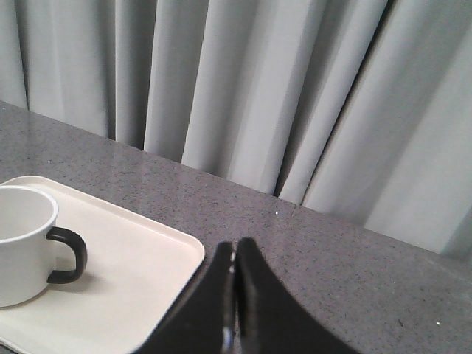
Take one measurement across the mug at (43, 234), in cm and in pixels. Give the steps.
Physical size ~ 9.9 cm
Endpoints: (43, 192), (43, 289)
Size in pixels = 289 - 192 = 97 px
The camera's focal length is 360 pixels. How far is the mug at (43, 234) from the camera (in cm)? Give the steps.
Distance from the camera = focal length * physical size / size in pixels = 360 * 9.9 / 97 = 36.7 cm
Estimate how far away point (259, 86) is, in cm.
59.4
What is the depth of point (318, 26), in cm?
54.5
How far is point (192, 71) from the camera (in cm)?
64.5
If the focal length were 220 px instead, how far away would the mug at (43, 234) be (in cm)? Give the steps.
Distance from the camera = focal length * physical size / size in pixels = 220 * 9.9 / 97 = 22.5 cm
